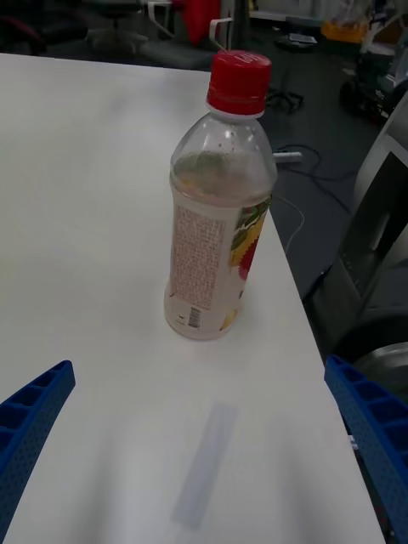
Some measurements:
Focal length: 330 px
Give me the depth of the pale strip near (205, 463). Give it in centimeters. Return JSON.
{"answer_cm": 23}
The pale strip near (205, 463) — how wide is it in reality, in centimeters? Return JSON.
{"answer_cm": 2}
